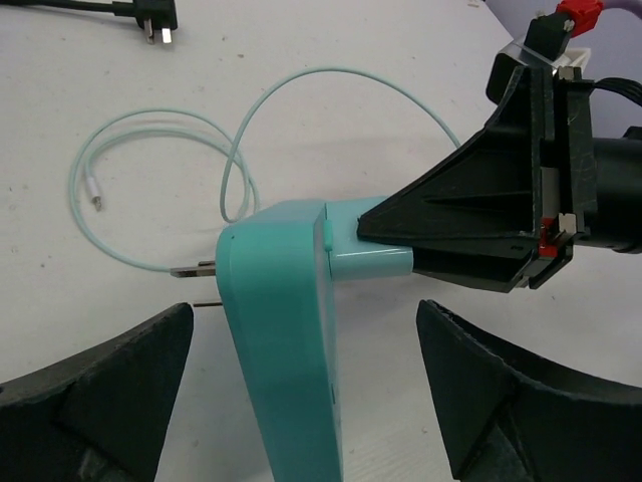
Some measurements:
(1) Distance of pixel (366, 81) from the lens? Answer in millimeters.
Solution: roughly 449 millimeters
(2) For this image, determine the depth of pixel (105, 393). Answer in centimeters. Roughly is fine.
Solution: roughly 9 centimeters
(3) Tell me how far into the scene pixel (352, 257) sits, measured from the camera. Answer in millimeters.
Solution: roughly 190 millimeters
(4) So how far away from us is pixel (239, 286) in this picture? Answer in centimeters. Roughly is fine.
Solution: roughly 11 centimeters
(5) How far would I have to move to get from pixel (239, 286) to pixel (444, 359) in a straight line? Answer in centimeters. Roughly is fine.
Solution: roughly 7 centimeters
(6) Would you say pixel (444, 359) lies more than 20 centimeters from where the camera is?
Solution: no
